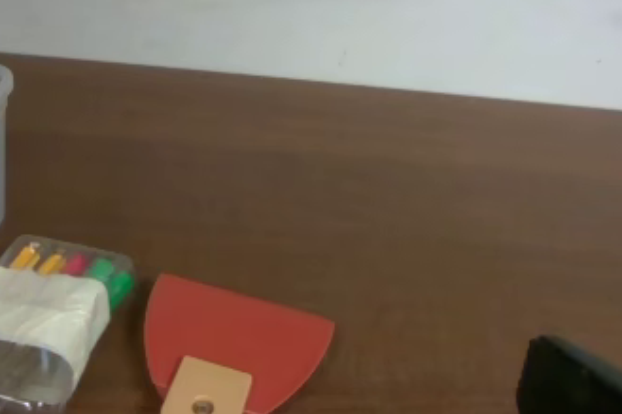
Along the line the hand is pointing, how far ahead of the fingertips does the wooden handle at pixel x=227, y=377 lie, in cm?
14.0 cm
